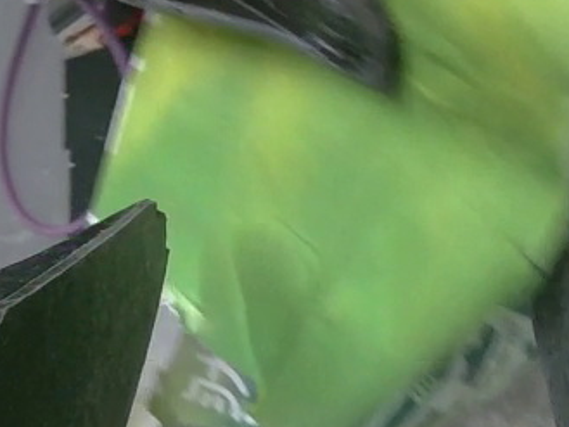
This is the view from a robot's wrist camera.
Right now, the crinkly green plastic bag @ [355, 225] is 0.015 m from the gripper tips.
